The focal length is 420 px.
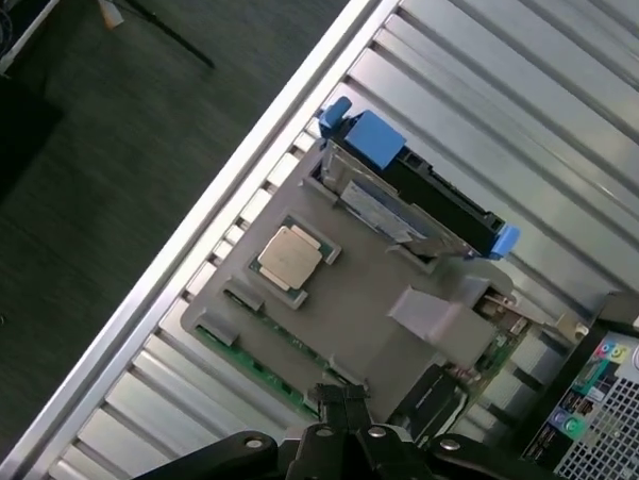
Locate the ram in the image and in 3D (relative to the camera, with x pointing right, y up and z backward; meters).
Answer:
[259,368], at (-0.050, -0.107, -0.348)

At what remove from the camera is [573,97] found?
1.252 ft

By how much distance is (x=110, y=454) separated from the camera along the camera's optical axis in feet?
1.18

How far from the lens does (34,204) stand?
1.20 metres

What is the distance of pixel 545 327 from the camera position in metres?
0.26

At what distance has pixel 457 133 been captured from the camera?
378 mm

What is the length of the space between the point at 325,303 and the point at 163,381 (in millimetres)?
159

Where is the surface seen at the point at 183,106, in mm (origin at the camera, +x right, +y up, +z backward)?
(-397, 388, -1220)

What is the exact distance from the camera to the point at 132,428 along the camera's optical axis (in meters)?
0.36

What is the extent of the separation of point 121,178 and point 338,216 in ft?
3.40

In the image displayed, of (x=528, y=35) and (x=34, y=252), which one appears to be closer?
(x=528, y=35)

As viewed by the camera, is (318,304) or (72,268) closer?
(318,304)

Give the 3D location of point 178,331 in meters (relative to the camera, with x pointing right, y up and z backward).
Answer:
(-0.124, -0.080, -0.366)

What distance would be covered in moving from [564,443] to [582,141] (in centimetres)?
26.1

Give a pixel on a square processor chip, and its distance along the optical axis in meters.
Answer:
(290, 258), 0.349 meters

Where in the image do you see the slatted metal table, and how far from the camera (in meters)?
(490, 79), 0.380 meters

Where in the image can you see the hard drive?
[380, 212]

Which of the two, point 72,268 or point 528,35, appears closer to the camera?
point 528,35

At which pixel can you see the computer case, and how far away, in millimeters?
(607, 429), 298 millimeters

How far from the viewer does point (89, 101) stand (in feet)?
3.99

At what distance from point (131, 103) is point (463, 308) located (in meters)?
1.25

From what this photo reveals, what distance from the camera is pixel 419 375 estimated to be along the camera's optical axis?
360mm
